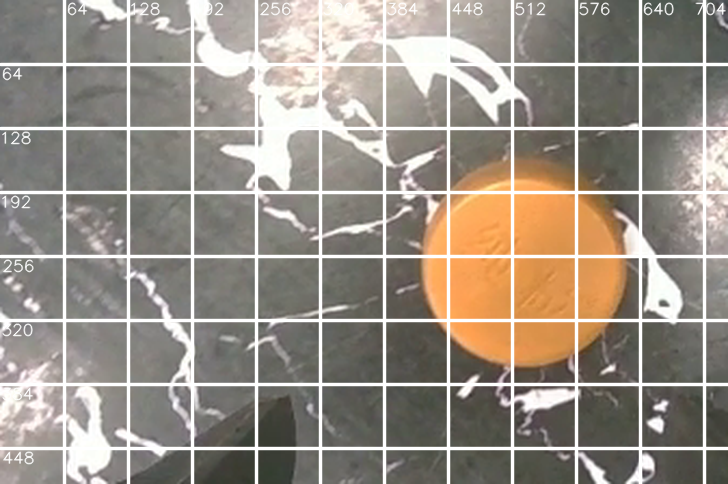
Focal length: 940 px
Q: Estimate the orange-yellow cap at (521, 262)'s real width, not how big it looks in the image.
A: Just about 3.9 cm.
